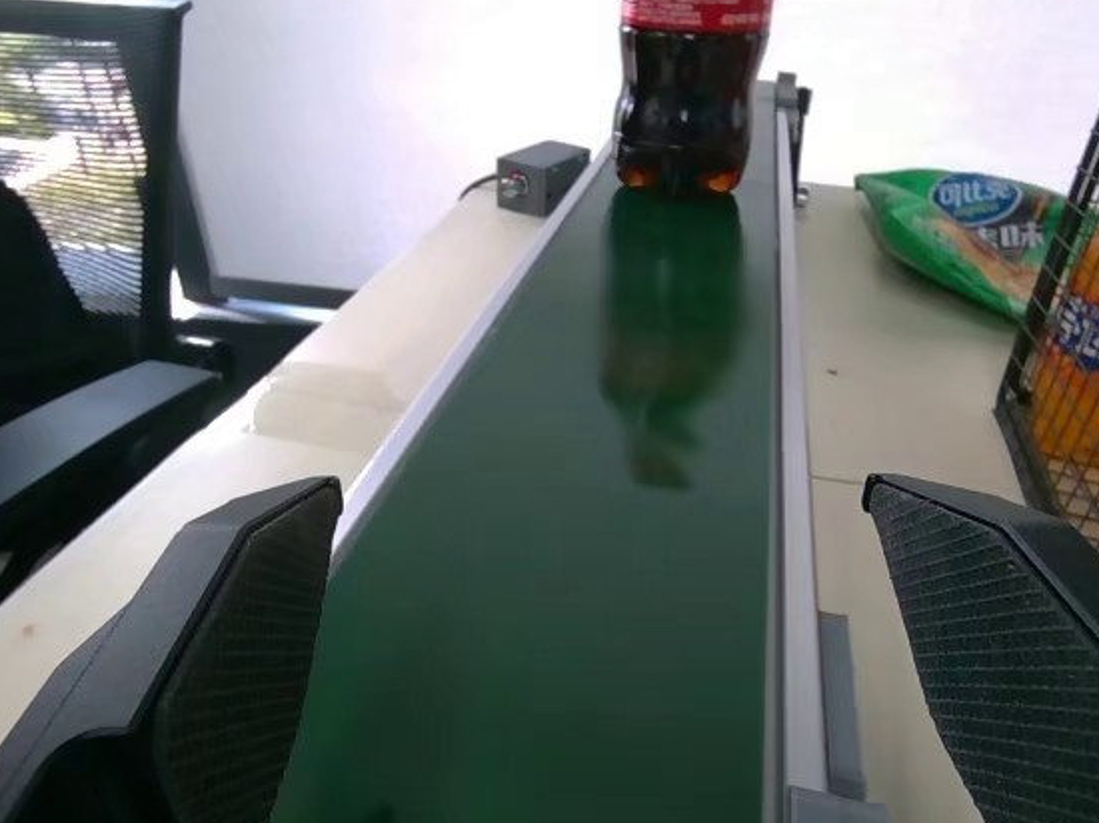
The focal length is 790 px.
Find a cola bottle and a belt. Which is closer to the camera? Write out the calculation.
Cola bottle: pixel (696, 60), depth: about 30.6 cm
Belt: pixel (574, 542), depth: about 15.0 cm
Comparison: 15.0 < 30.6
Answer: belt
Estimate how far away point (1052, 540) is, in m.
0.073
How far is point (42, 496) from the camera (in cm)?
45.3
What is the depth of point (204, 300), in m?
1.041
